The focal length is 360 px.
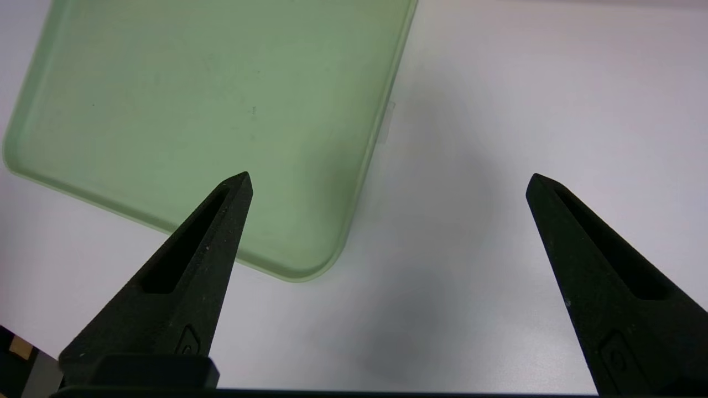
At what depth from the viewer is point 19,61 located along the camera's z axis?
1.287ft

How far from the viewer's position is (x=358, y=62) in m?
0.267

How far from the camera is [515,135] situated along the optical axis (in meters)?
0.229

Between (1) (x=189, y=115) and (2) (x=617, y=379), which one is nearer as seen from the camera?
(2) (x=617, y=379)

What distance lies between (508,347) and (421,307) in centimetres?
5.5

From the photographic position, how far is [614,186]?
20.8cm

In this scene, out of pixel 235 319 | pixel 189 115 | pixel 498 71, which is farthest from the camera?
pixel 189 115

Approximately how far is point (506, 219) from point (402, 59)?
0.134m

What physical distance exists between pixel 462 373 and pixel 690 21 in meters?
0.249

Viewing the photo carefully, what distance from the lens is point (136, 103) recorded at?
32.8 centimetres

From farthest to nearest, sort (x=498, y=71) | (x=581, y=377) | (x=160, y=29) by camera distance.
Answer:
(x=160, y=29) → (x=498, y=71) → (x=581, y=377)

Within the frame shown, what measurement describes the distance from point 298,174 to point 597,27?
0.718ft

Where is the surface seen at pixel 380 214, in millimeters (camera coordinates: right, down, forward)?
(16, 9, 247)

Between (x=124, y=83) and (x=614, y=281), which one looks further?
(x=124, y=83)

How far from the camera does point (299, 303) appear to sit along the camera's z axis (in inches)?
10.06

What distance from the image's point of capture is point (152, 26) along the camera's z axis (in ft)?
1.103

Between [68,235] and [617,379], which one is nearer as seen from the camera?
[617,379]

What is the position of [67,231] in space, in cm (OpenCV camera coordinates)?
(-27.2, 2.9, 33.4)

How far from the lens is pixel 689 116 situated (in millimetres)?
202

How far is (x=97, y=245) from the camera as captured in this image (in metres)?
0.321

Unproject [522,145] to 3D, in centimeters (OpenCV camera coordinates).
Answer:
(10.5, -3.5, 22.7)

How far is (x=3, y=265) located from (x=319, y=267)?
13.43 inches

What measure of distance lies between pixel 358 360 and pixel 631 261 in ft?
0.629
